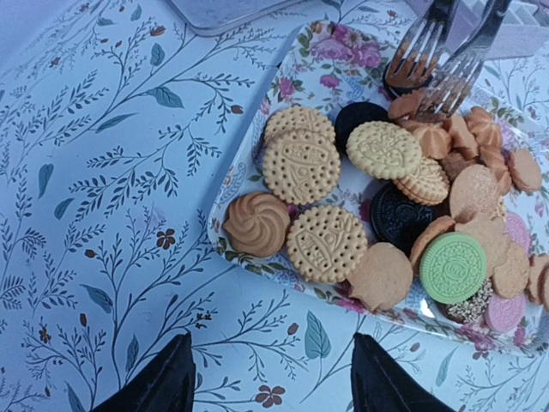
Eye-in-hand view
the on-screen vertical direction for getting the floral tray located at (319, 64) to the cookies located at (383, 150) is down
The sideways direction that takes the gripper away from the cookies located at (383, 150) is left.
to line up with the gripper, the floral tray located at (319, 64) should go in the frame to the left.
